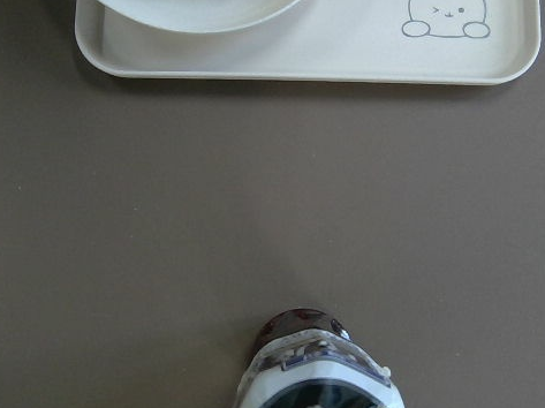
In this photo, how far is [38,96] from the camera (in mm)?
356

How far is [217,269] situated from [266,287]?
0.111ft

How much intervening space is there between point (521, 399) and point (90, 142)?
321 mm

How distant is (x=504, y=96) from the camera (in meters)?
0.354

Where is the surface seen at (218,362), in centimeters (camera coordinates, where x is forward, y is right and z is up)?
(33.5, -3.4, -9.9)

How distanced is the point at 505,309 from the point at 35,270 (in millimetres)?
301

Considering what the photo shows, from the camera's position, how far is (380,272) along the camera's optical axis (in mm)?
341

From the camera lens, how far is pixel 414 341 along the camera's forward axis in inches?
13.23

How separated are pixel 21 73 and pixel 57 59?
0.083ft

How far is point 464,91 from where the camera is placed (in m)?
0.355

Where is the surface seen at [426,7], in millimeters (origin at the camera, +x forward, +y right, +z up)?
(360, 105, 134)

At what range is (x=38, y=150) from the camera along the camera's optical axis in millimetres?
352

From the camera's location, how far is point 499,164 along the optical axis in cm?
34.9

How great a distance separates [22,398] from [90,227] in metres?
0.112

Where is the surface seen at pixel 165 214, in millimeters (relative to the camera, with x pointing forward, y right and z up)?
(346, -69, -7)

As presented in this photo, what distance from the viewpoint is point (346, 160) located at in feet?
1.148

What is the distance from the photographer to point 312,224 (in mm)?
345

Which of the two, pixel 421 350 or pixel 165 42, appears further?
pixel 165 42

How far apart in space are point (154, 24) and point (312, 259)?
17.7 cm
